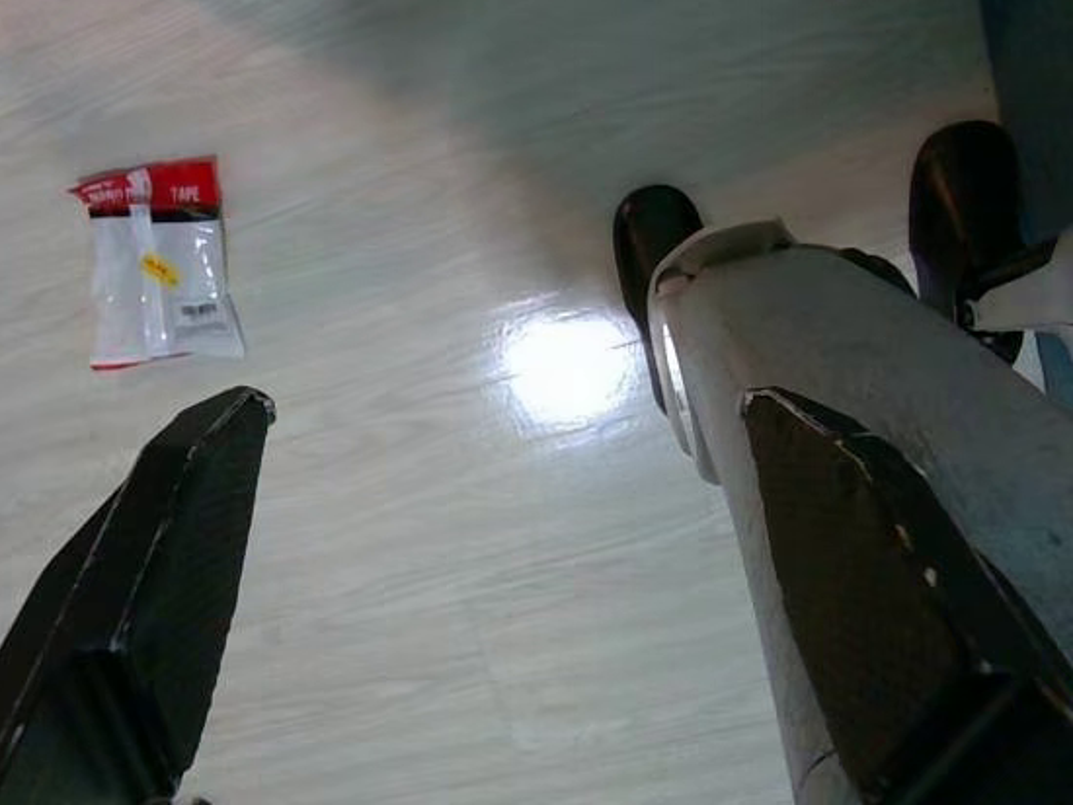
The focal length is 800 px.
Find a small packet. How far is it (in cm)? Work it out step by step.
Pixel: (157, 215)
Edges: (144, 166), (167, 356)
Size in pixels = √((167 - 144)² + (356 - 166)²) = 191 px
Physical size ≈ 15.5 cm
Distance = focal length × physical size / size in pixels = 800 × 15.5 / 191 = 64.9 cm
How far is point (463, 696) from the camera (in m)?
0.732
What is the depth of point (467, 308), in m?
0.640
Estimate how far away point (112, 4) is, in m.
0.612
